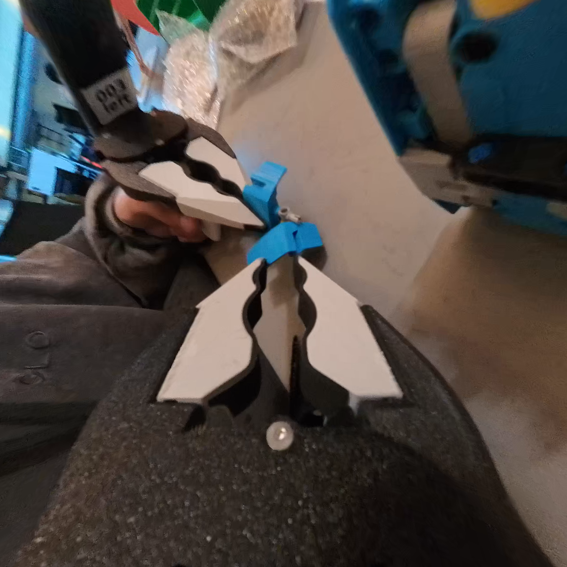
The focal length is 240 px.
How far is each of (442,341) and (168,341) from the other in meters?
0.116

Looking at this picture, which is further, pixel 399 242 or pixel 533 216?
pixel 399 242

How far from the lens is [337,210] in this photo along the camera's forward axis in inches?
6.48

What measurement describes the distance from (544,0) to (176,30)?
0.460m

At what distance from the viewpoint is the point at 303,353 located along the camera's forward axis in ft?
0.249

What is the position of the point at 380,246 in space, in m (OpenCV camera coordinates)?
(0.056, -0.022, 0.138)

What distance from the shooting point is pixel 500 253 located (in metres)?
0.100

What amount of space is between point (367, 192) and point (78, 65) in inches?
8.01

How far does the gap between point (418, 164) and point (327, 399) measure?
0.068 meters

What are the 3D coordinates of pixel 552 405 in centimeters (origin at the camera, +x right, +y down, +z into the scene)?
(9.4, 4.3, 8.4)

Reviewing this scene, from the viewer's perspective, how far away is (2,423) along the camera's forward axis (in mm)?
185

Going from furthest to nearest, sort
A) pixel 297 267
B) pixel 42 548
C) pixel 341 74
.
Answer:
pixel 341 74, pixel 297 267, pixel 42 548

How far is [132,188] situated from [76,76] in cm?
7.6

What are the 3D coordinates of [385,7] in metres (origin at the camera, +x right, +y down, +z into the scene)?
(0.016, -0.043, 0.037)

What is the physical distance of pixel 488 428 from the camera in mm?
94

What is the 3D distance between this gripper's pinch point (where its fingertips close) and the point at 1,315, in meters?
0.285

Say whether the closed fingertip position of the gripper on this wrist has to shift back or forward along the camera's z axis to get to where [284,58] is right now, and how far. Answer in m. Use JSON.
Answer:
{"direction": "forward", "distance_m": 0.086}

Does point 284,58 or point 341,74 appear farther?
point 284,58

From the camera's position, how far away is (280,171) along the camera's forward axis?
0.152 metres

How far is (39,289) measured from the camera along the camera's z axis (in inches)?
11.07

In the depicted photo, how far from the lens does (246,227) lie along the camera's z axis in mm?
170

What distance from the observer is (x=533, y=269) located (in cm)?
9.2

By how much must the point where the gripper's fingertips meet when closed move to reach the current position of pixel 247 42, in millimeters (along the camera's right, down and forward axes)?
(-35, -224, 83)

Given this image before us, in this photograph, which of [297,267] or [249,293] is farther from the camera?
[297,267]

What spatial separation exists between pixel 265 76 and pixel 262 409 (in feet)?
1.070

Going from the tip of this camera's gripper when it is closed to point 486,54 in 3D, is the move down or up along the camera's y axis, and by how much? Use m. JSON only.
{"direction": "up", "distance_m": 0.019}

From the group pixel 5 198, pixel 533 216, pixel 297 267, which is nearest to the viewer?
pixel 533 216
